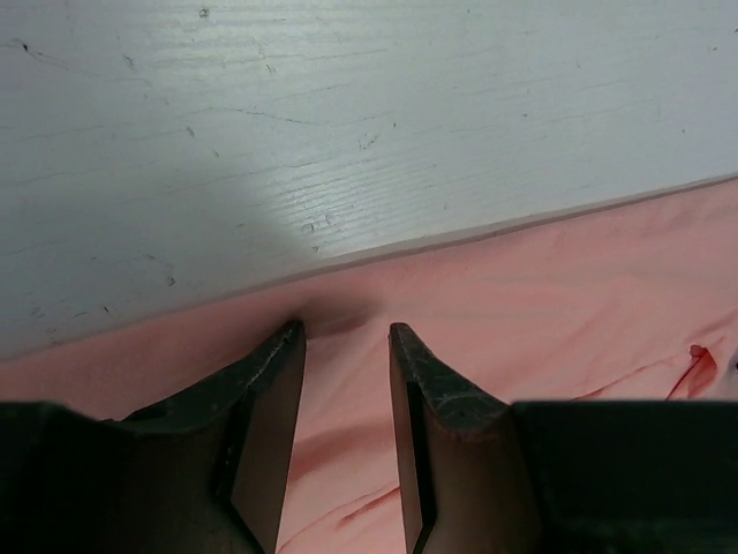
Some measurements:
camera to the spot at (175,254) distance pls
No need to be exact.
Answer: Approximately 12 centimetres
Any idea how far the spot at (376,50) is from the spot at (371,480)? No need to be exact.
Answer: Approximately 16 centimetres
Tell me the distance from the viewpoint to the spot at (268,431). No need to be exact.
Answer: Approximately 10 centimetres
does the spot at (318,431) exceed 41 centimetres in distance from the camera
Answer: No
